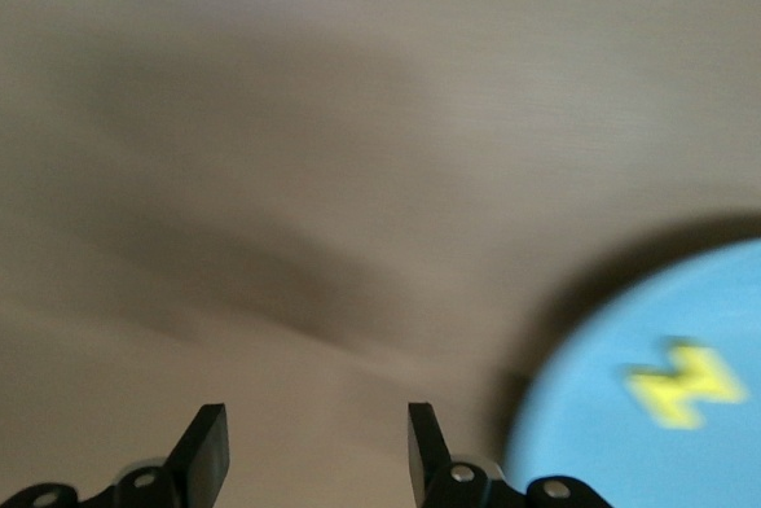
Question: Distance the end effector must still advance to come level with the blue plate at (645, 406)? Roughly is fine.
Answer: 5 centimeters

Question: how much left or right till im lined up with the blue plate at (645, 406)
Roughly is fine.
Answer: 14 centimeters to the right

